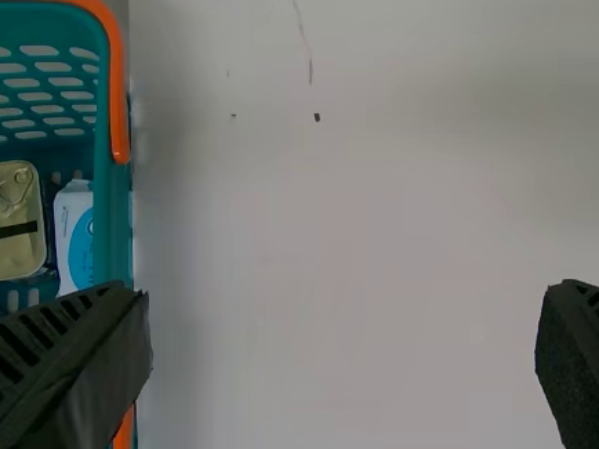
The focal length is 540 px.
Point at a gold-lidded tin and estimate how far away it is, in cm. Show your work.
Pixel: (4, 188)
Edges: (2, 163), (13, 278)
Span in pixels = √((13 − 2)² + (278 − 163)²) = 116 px
Real span ≈ 10.0 cm
Distance = focal length × real span ÷ span in pixels = 540 × 10.0 ÷ 116 = 46.6 cm
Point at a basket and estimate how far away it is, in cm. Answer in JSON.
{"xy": [29, 50], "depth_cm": 37.9}
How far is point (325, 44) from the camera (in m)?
0.390
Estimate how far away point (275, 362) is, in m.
0.347
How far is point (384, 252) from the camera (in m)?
0.364
